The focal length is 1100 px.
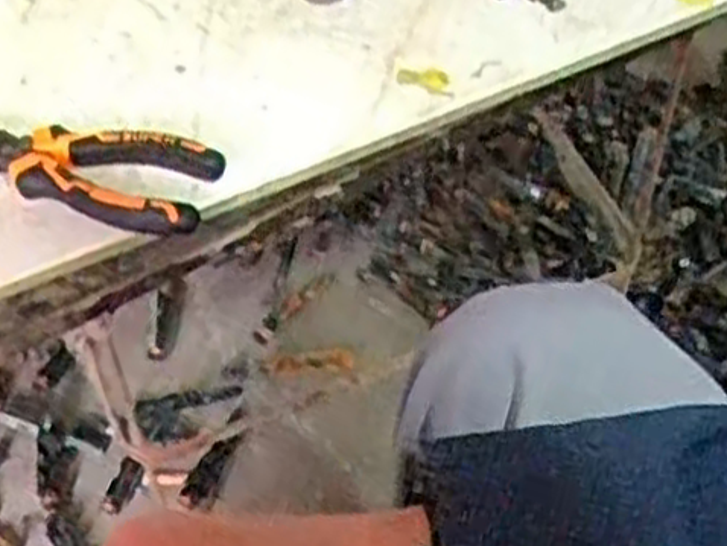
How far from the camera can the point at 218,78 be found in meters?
0.575

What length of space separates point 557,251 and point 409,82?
49.0 centimetres

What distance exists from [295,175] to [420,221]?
51.9 cm

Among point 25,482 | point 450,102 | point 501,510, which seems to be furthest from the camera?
point 25,482

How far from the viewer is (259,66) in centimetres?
57.9

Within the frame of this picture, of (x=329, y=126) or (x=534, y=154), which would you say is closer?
(x=329, y=126)

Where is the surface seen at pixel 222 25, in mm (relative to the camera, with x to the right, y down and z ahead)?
(-75, -132, 599)

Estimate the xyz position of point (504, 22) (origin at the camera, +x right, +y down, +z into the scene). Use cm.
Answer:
(7.6, -13.5, 59.8)

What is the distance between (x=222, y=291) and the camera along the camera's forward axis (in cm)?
103.7

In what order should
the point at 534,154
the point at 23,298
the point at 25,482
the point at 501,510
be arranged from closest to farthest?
the point at 501,510 → the point at 23,298 → the point at 25,482 → the point at 534,154

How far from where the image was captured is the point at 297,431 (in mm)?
933

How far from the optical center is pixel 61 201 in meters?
0.515

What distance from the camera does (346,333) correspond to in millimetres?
1001

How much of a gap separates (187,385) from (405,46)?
48.0 cm

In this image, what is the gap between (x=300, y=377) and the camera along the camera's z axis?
3.208 feet

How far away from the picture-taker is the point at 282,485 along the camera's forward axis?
965 mm

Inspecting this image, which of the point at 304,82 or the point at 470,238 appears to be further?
the point at 470,238

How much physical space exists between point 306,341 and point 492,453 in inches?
24.42

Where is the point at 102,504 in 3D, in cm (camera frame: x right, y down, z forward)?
(-21.8, 19.4, 92.0)

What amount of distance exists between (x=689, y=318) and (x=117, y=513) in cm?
52.2

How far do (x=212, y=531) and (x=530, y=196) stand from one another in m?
0.743

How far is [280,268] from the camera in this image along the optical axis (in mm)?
1042

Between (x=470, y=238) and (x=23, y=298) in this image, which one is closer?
(x=23, y=298)
